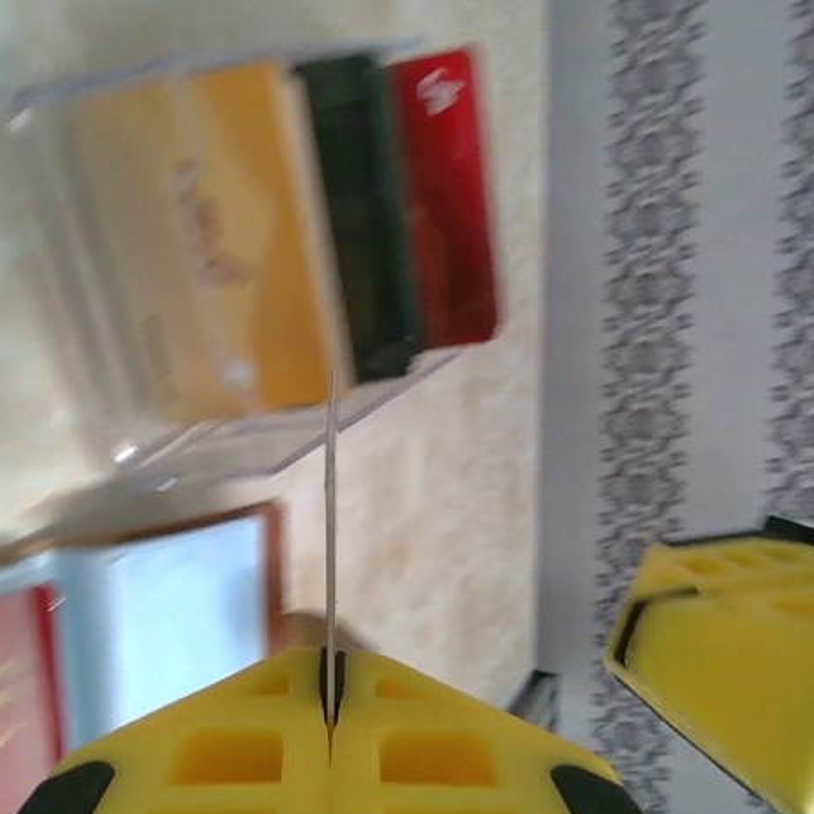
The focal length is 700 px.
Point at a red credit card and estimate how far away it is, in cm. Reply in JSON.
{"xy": [435, 88], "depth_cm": 20.6}
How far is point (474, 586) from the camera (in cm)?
47.2
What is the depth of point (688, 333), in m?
0.600
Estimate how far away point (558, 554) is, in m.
0.674
